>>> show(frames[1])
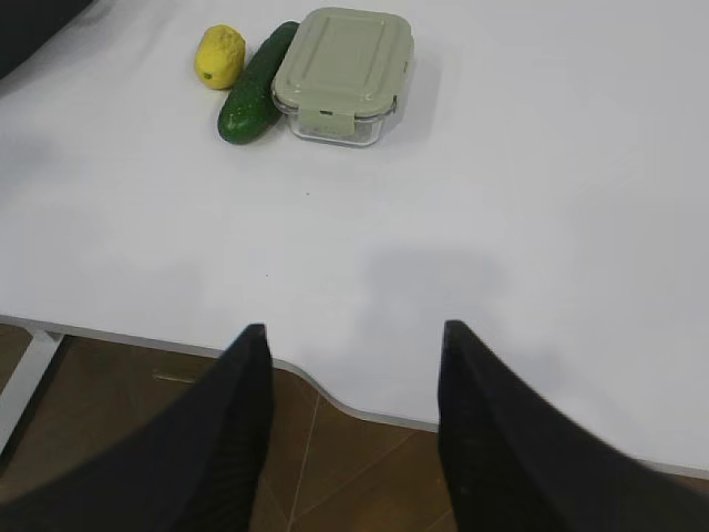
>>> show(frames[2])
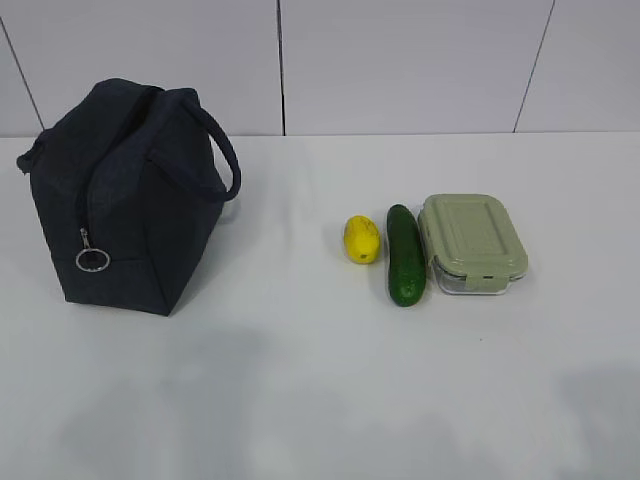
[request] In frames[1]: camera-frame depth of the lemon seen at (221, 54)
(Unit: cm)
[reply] 49.9
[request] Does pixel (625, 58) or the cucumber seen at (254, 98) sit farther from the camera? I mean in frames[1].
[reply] pixel (625, 58)
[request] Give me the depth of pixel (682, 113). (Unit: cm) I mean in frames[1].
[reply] 50.0
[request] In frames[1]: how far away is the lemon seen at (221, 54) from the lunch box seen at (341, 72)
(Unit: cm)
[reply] 12.6
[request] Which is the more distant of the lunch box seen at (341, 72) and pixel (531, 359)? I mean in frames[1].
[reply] lunch box seen at (341, 72)
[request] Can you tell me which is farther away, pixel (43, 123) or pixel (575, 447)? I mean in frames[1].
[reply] pixel (43, 123)
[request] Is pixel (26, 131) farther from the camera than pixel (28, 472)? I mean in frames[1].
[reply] No
